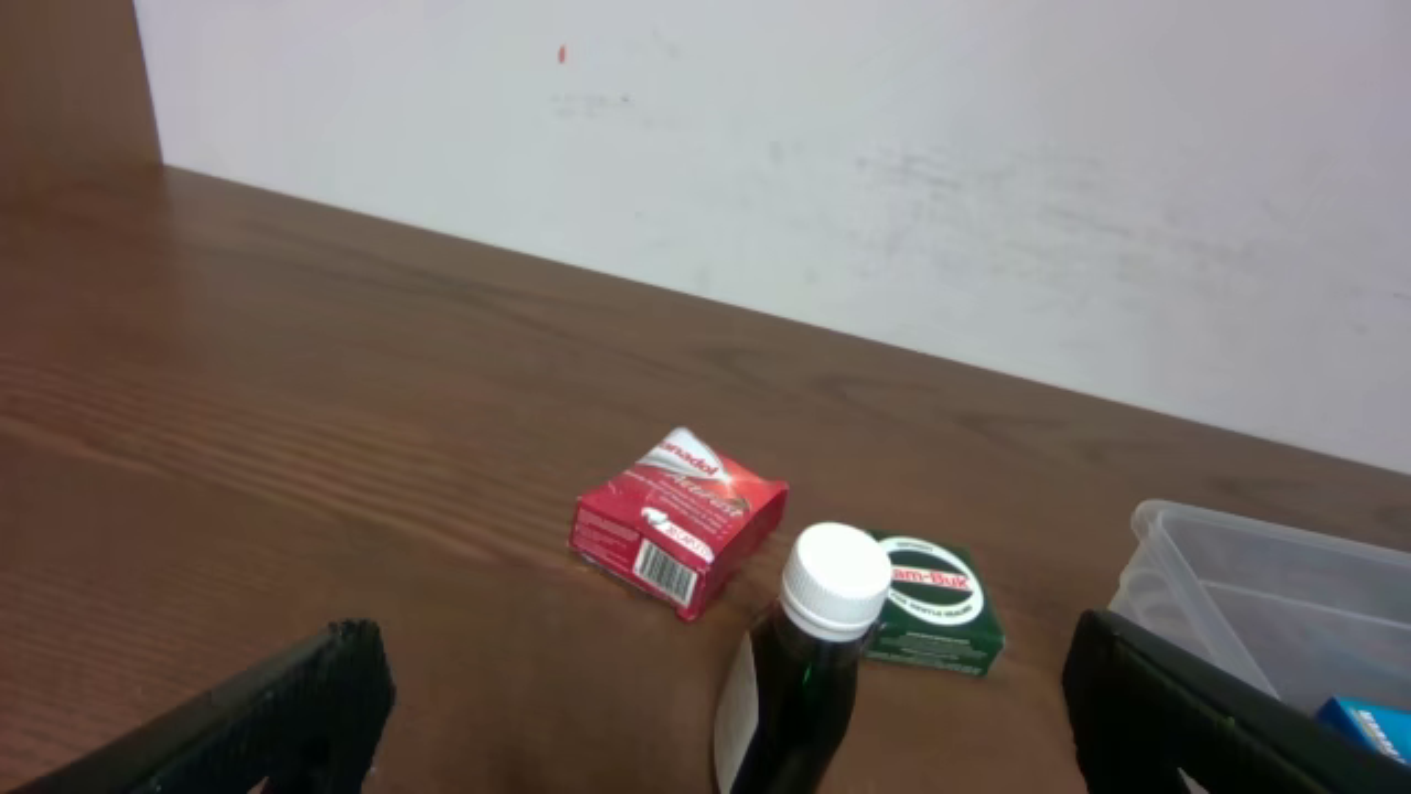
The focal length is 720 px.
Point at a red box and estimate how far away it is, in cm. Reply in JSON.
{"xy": [673, 521], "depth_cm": 31.8}
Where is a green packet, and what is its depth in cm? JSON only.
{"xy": [938, 625], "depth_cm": 31.5}
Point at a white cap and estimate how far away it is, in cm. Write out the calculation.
Position in the image: (841, 565)
Edge pixels: (814, 636), (856, 530)
Apparent size = sqrt((856 - 814)^2 + (636 - 530)^2) = 114 px
True size: about 3.4 cm
Depth = focal length * true size / apparent size = 720 * 3.4 / 114 = 21.5 cm
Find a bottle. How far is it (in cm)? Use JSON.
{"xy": [790, 684], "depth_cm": 21.4}
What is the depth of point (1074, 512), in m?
0.461
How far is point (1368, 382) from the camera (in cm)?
57.7
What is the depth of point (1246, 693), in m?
0.069
